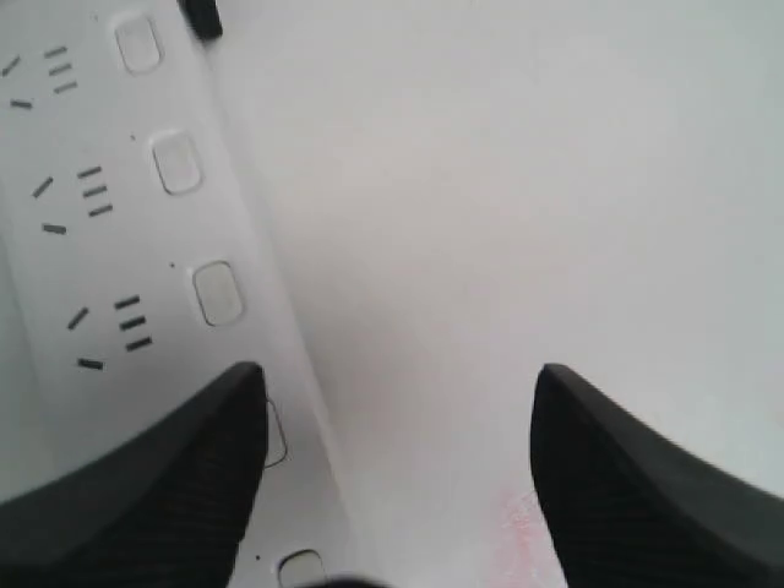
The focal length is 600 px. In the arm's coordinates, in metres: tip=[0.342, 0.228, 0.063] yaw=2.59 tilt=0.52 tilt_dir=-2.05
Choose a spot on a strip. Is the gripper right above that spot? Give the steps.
Strip: at (77, 319)
Spot straight below the gripper: (399, 412)
Gap right in the image: about -0.092 m
Gap up in the image: about 0.027 m
Image right, in the arm's axes = (cos(yaw), sin(yaw)) = (cos(2.59), sin(2.59)) = (-0.852, 0.524)
Image up, in the arm's axes = (-sin(yaw), cos(yaw)) = (-0.524, -0.852)
Move = gap right * image right + gap up * image up = -0.092 * (-0.852, 0.524) + 0.027 * (-0.524, -0.852) = (0.064, -0.071) m
New position = tip + move = (0.342, 0.228) + (0.064, -0.071) = (0.406, 0.157) m
Distance to move = sqrt(0.064^2 + (-0.071)^2) = 0.096 m
Lined up (within 0.02 m)? 0.096 >= 0.02, so no
